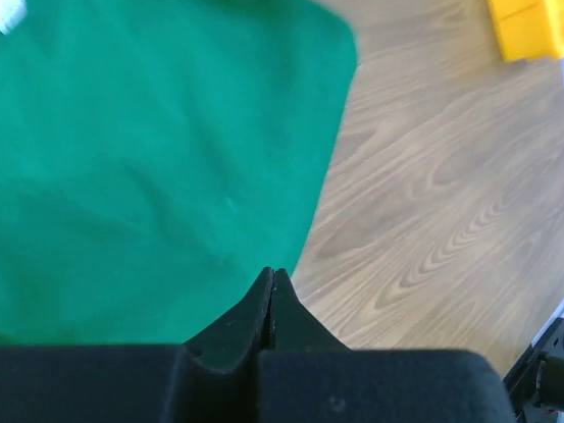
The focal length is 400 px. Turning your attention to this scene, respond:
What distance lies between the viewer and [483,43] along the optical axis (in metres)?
0.452

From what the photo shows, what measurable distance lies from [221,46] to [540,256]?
492mm

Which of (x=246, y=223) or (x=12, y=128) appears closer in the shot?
(x=12, y=128)

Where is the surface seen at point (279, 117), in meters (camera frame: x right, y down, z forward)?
(-0.001, -0.065, 0.280)

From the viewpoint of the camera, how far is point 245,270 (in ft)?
0.851

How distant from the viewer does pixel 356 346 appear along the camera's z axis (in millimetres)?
318

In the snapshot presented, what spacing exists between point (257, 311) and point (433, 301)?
0.327 metres

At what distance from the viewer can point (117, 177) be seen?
0.715 feet

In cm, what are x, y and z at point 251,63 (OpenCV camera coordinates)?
(-2.0, -9.8, 26.8)

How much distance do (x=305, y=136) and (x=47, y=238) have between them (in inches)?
6.98

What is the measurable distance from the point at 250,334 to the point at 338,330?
238mm

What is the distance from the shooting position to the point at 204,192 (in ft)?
0.809

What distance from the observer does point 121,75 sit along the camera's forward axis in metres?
0.221

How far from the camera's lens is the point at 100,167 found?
21.3 cm

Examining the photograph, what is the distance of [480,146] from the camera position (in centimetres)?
44.1

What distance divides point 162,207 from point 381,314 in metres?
0.208

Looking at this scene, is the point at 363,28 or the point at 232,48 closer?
the point at 232,48

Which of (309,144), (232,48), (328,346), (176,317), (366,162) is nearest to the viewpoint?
(328,346)

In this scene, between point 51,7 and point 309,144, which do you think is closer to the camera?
point 51,7

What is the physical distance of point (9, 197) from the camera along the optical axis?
190 millimetres

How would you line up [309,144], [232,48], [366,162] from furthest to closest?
[366,162] > [309,144] > [232,48]

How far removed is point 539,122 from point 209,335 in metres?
0.592

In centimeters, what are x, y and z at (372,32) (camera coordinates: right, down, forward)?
(7.8, -15.3, 34.5)
